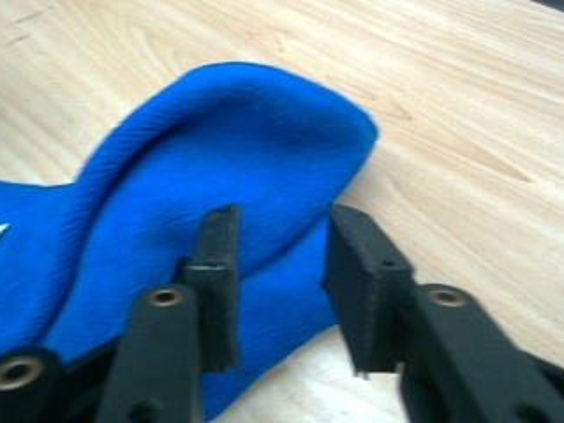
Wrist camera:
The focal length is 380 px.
Question: The surface at x=497, y=85 is how far from the camera?
Answer: 26.3 centimetres

Question: I'm trying to tell which is farther from the camera, the surface at x=302, y=177 or the surface at x=504, y=351.
Answer: the surface at x=302, y=177

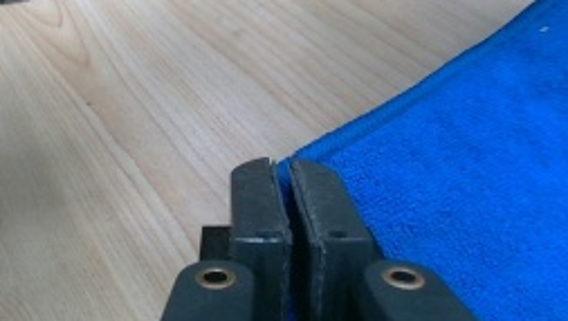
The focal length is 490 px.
Question: The surface at x=88, y=288 is how far from the camera?
Answer: 16.0 centimetres

